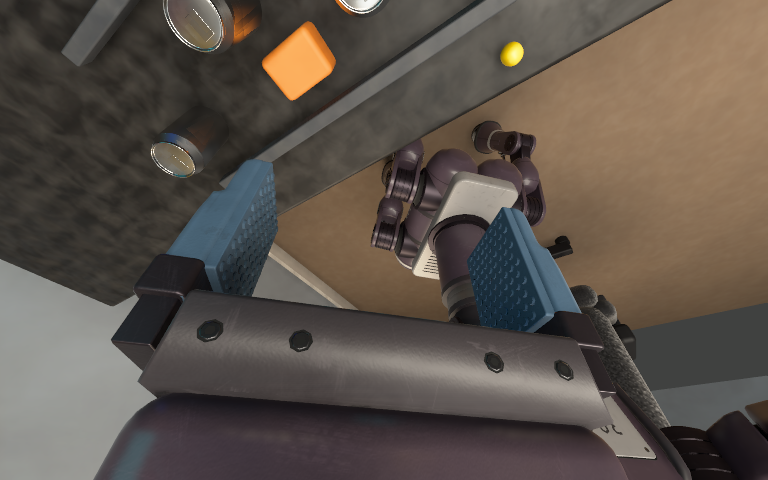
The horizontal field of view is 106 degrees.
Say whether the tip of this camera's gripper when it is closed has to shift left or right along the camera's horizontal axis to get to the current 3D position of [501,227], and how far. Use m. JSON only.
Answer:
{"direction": "right", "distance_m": 0.049}

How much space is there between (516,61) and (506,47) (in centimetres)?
2.3

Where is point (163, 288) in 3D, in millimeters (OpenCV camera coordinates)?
(-51, 11, 67)

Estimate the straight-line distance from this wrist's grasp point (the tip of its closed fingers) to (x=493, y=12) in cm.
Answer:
37.4

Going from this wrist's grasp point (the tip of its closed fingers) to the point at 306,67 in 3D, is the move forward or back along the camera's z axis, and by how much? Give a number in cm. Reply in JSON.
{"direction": "forward", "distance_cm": 25.0}

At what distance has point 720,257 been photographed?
71.45 inches

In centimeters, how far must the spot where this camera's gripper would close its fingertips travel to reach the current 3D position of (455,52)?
39.1

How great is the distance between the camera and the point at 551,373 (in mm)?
67

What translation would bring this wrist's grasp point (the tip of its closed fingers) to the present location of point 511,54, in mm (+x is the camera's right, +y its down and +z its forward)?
(171, -239, 257)

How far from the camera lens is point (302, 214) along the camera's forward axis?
1.615 metres

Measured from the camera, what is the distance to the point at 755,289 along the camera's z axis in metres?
2.048

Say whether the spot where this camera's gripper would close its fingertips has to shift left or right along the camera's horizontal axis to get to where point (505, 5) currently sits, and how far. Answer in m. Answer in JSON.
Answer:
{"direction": "right", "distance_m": 0.147}

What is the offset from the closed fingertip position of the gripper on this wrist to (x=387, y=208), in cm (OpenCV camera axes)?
(1.2, -10.2, 89.2)

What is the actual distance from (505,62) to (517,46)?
21 mm

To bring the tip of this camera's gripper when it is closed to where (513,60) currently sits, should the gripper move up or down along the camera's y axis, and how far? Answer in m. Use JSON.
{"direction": "up", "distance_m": 0.233}

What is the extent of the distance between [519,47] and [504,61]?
0.022 m

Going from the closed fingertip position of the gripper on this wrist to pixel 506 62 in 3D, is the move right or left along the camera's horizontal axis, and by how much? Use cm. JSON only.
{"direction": "right", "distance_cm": 16.8}

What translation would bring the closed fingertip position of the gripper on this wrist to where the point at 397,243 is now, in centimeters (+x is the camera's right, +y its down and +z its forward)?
(4.7, 2.2, 86.9)

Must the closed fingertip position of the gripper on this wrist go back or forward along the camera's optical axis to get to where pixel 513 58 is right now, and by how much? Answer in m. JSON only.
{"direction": "forward", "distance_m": 0.259}

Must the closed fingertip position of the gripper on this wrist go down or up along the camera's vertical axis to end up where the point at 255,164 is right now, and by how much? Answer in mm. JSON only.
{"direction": "up", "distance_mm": 18}
